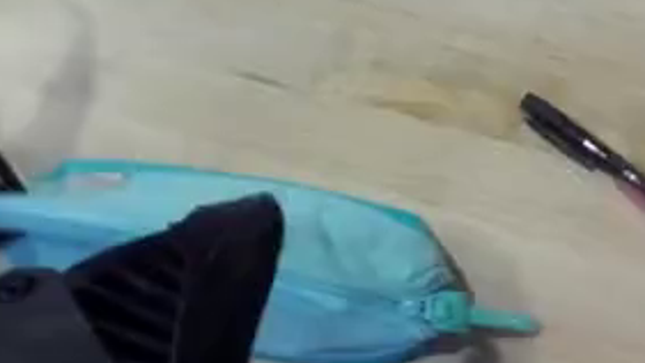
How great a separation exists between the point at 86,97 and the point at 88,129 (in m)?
0.02

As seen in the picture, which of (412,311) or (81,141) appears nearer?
(412,311)

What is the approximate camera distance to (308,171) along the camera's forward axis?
0.47 metres

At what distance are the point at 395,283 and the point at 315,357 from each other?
2.62 inches

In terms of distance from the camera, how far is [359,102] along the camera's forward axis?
0.48 meters

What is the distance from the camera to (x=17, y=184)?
0.42 meters

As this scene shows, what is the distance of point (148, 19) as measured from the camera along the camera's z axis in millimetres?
531

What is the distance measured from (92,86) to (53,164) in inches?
2.01

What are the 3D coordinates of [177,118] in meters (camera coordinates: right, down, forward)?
(-0.081, -0.037, 0.502)

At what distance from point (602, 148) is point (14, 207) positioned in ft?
0.92

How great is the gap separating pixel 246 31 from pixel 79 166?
0.12 metres

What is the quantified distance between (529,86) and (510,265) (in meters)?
0.10

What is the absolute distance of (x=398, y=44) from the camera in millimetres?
484

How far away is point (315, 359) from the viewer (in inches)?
16.16

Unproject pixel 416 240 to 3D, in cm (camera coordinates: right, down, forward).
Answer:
(4.5, 2.8, 39.5)

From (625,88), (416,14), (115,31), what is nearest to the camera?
(625,88)

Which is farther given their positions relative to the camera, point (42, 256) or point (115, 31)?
point (115, 31)

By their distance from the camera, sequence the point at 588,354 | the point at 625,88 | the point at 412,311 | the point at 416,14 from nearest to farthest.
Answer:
1. the point at 412,311
2. the point at 588,354
3. the point at 625,88
4. the point at 416,14

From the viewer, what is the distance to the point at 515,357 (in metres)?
0.41

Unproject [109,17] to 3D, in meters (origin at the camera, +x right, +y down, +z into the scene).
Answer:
(-0.128, -0.101, 0.539)

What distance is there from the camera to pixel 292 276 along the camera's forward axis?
1.170 feet

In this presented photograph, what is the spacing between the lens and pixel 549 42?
0.46m

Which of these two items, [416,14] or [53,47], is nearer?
[416,14]
